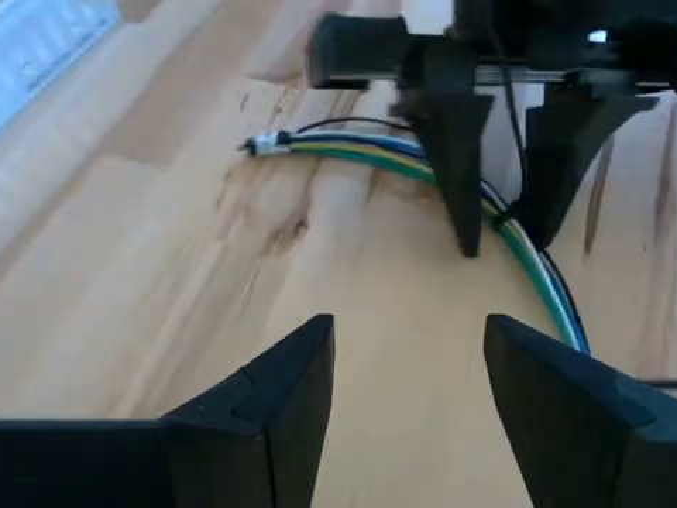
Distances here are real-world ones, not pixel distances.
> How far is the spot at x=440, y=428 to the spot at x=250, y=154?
179 millimetres
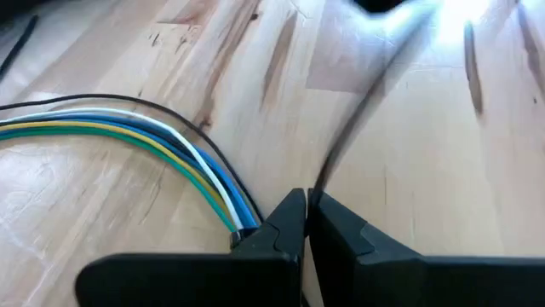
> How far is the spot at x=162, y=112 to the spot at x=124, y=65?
61 millimetres
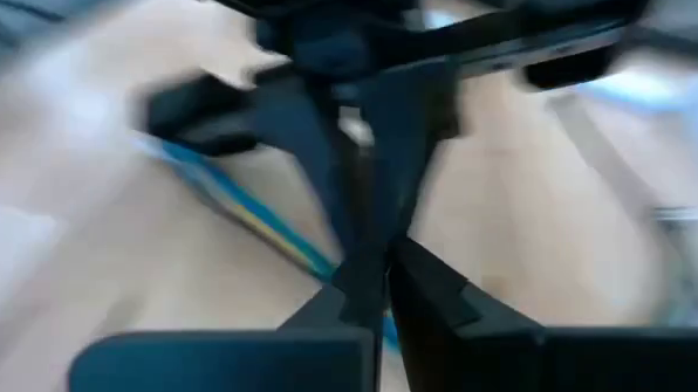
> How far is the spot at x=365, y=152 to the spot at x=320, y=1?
51 millimetres
